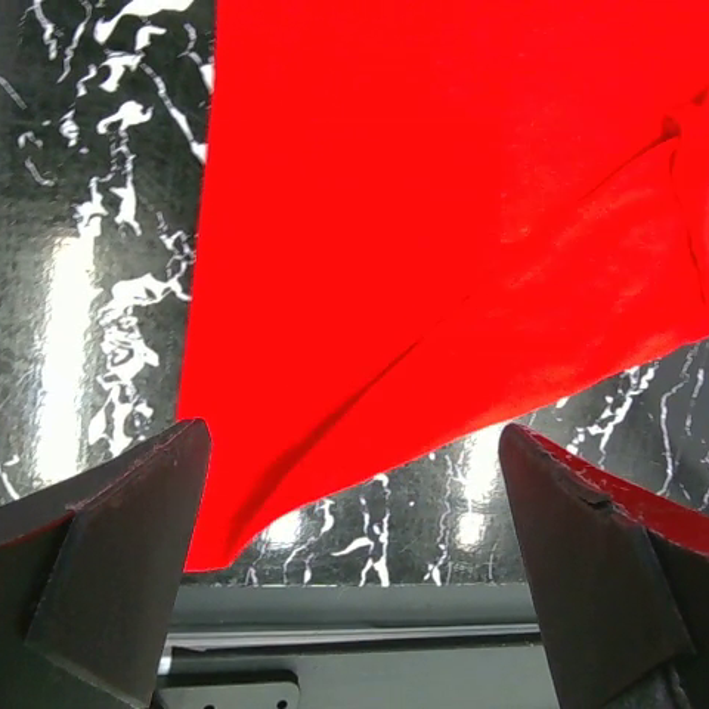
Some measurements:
If the hand keeps moving straight where it points, how far until the fingertips are level with the red cloth near 479,207?

177 mm

The red cloth near 479,207, relative to the gripper: left side or right side?

Right

